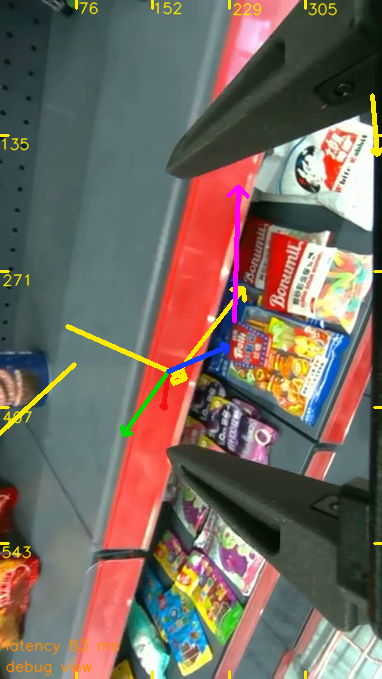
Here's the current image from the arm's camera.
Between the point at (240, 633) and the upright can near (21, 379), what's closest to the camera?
the upright can near (21, 379)

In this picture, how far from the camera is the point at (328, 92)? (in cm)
7.8 cm

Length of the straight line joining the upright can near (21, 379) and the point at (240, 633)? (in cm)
73.6 cm

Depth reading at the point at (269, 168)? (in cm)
58.4 cm

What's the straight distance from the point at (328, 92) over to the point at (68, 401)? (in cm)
32.8 cm

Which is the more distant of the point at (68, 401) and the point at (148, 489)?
the point at (68, 401)

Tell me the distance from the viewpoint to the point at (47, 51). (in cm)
39.2 cm

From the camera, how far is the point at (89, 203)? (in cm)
31.3 cm

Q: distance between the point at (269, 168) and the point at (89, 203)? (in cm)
38.9 cm

